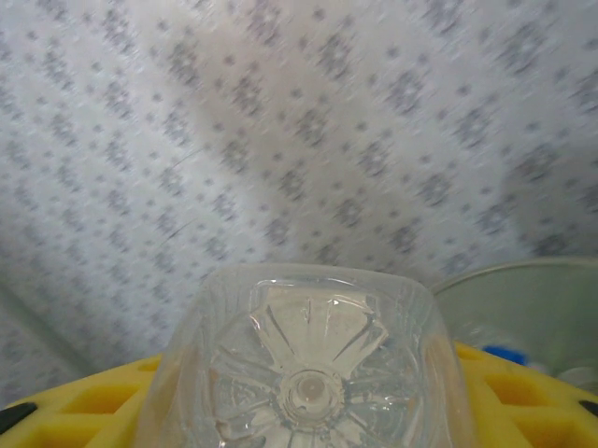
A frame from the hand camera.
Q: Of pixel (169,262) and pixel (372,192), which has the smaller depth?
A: pixel (372,192)
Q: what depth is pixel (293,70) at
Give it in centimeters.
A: 41.9 centimetres
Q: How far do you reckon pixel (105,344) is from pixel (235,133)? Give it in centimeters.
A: 66.0 centimetres
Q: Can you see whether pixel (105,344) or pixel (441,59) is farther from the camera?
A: pixel (105,344)
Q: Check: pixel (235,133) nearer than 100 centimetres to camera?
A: yes
